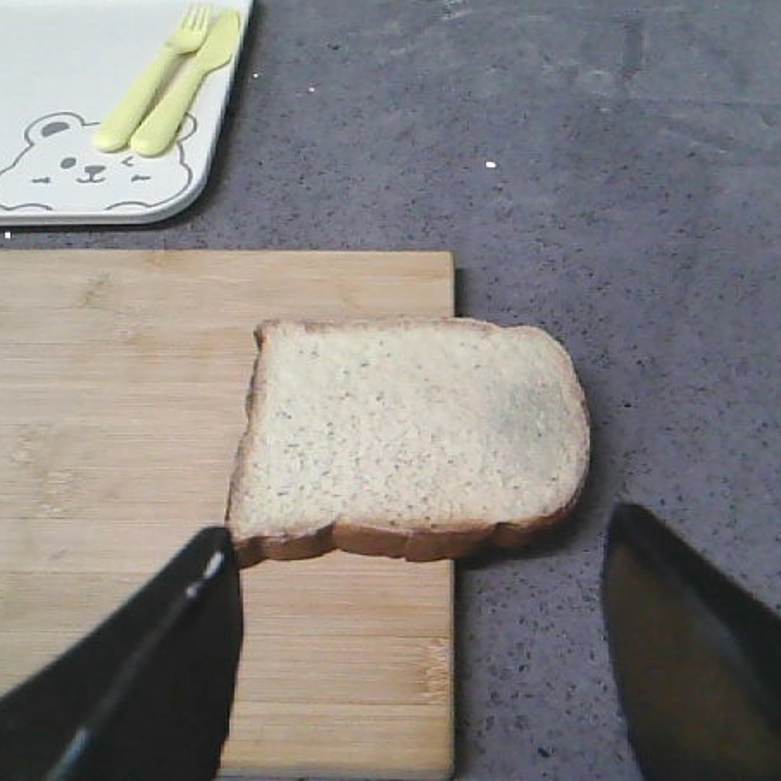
Input: Is the bread at 414,440 small enough across to fit a 20 centimetres opening?
Output: yep
Input: What is the distance between the camera and the bread at 414,440 (cm)?
Output: 33.2
